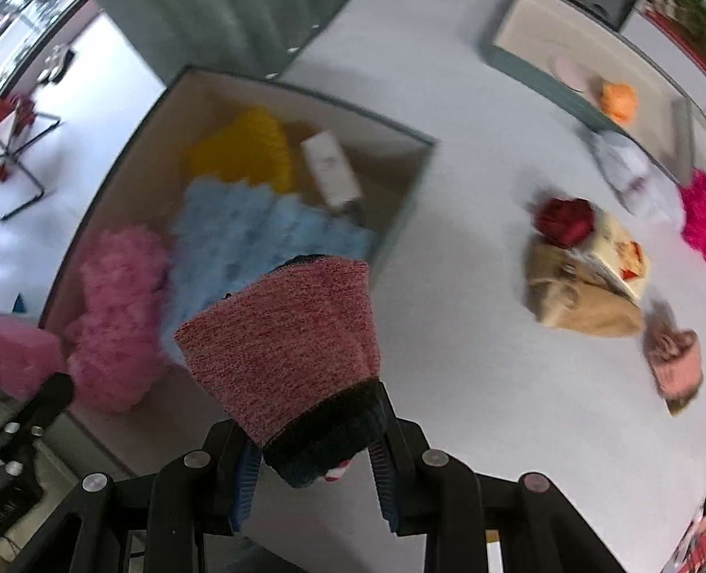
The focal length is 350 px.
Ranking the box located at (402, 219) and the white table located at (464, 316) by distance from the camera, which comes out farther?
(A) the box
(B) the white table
B
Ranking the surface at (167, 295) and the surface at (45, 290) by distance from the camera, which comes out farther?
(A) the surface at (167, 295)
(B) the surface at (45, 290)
B
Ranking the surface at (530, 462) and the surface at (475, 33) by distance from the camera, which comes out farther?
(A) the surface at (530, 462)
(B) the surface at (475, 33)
B
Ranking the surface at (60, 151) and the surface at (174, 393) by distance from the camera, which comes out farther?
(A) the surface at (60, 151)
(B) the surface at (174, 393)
A
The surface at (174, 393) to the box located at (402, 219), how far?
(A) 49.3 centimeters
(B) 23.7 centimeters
B
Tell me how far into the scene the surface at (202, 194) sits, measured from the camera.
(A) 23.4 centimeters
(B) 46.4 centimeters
A
